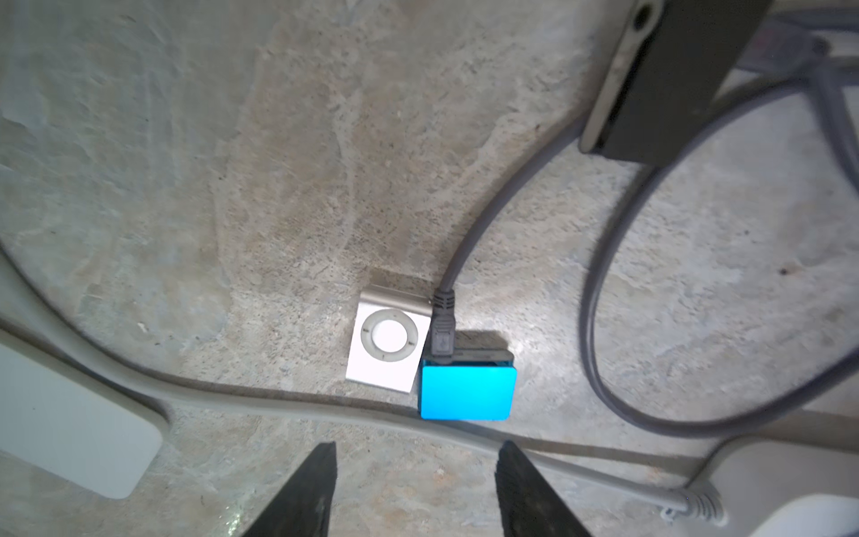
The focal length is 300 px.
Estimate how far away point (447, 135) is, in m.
0.098
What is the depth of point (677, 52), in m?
0.078
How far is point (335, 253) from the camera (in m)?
0.114
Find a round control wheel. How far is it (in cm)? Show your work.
Location: (389, 330)
Endpoints: (361, 335), (417, 335)
Span in the image = 417 − 361 = 56 px
True span ≈ 2.2 cm
Depth = focal length × true span / span in the image = 300 × 2.2 / 56 = 11.8 cm
